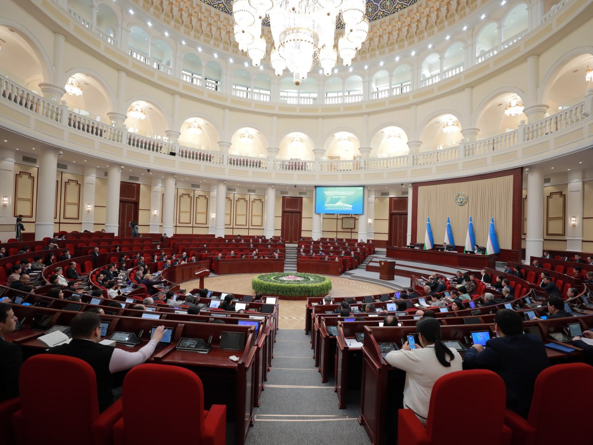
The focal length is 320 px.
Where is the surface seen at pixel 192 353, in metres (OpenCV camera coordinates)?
(-0.92, 1.16, 2.83)

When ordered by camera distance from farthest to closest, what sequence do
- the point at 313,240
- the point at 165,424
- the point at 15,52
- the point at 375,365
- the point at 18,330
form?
the point at 313,240 > the point at 15,52 > the point at 18,330 > the point at 375,365 > the point at 165,424

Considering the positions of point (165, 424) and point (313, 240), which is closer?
point (165, 424)

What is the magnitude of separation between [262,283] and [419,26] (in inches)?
593

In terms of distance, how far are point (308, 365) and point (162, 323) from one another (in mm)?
2377

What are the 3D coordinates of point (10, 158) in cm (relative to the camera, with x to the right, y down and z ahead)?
(-1048, -235, 1179)

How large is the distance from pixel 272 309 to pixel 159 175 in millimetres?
13640

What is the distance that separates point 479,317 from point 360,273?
971cm

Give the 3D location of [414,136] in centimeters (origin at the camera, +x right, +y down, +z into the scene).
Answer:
(612, -444, 1619)

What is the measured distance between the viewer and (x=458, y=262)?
11742 millimetres

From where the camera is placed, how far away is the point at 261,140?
2139 centimetres

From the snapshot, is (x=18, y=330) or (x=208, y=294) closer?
(x=18, y=330)

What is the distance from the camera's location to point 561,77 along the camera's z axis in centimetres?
1161

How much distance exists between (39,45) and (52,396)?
1304 cm

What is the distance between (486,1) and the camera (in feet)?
42.2

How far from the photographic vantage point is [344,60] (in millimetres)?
9091

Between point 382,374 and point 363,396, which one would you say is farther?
point 363,396

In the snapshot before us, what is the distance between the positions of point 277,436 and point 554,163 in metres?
12.2

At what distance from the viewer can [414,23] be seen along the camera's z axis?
15.8 metres

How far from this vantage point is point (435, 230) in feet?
48.7

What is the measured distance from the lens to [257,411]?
10.3 ft

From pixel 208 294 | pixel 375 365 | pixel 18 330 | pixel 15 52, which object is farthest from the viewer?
pixel 15 52

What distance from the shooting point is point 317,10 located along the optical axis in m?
8.77
